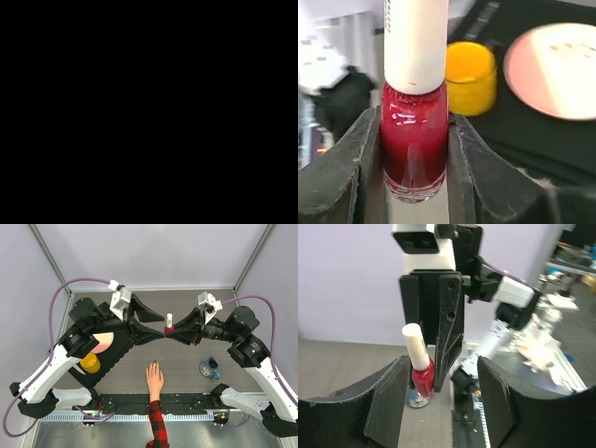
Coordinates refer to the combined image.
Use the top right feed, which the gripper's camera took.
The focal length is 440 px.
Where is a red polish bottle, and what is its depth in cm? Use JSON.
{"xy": [414, 137], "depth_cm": 12.1}
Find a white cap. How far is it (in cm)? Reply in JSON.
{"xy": [417, 2], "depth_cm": 9.9}
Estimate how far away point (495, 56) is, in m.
0.762
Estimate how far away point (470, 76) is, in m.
0.634
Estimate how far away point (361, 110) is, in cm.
61.0
